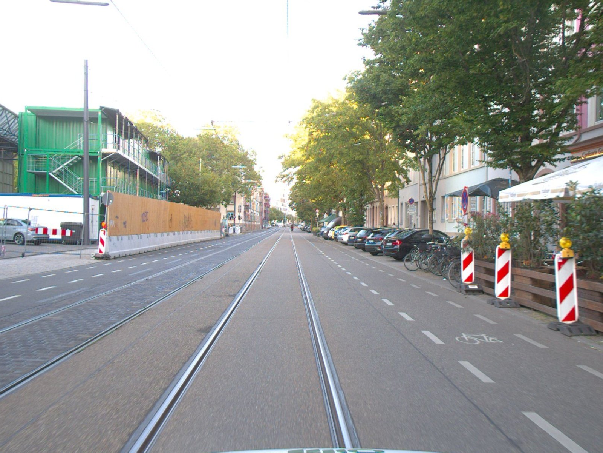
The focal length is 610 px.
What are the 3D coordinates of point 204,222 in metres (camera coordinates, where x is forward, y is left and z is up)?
(59.57, 9.53, 0.33)

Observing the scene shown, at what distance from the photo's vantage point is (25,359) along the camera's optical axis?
7021mm

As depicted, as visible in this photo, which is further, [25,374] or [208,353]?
[208,353]

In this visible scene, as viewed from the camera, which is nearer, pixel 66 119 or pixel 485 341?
pixel 485 341

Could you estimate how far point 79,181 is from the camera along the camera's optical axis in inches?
1702

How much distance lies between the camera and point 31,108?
133ft

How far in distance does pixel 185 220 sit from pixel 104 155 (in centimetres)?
884

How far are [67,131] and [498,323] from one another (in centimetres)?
3930

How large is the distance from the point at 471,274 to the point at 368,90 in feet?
44.1

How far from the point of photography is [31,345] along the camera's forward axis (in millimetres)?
7714

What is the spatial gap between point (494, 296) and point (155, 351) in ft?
28.8

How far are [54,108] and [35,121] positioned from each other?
3082 mm

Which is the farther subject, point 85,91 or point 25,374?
point 85,91

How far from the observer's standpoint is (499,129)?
1628 centimetres

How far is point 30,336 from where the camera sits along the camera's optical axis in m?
8.38

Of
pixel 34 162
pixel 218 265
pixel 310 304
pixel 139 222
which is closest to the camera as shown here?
pixel 310 304

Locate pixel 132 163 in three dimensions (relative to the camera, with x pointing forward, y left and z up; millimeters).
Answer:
(48251, 13426, 4773)

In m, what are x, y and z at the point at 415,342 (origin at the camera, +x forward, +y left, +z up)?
(8.16, -1.53, -1.48)

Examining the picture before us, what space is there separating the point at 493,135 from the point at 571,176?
4.70m

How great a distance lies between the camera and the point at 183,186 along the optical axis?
7738 cm

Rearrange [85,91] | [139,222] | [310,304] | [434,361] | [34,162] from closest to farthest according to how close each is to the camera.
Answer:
[434,361]
[310,304]
[139,222]
[85,91]
[34,162]

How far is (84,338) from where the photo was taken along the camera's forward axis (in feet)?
27.2

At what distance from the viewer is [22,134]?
42.7m
